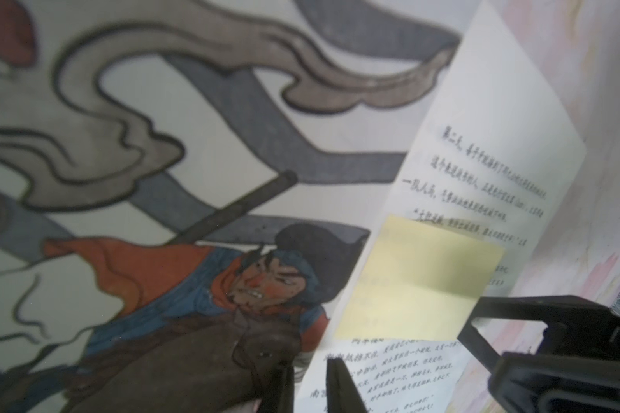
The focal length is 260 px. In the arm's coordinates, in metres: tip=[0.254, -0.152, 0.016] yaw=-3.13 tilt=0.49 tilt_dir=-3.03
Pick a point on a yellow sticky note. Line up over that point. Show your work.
Yellow sticky note: pixel (425, 275)
Going straight down, the gripper lands at: (301, 356)
Gap right in the image ≈ 0.062 m
Gap up in the image ≈ 0.017 m
Image right, in the arm's axes = (cos(yaw), sin(yaw)) = (cos(-3.13), sin(-3.13)) = (-1.000, -0.012)
Image up, in the arm's axes = (-sin(yaw), cos(yaw)) = (0.012, -1.000)
Move = gap right × image right + gap up × image up = 0.062 × (-1.000, -0.012) + 0.017 × (0.012, -1.000) = (-0.062, -0.018) m
New position = tip + move = (0.254, -0.152) + (-0.062, -0.018) = (0.192, -0.170) m
Length of the move = √((-0.062)² + (-0.018)²) = 0.065 m
Lined up to begin with (within 0.02 m)? 0.065 ≥ 0.02, so no
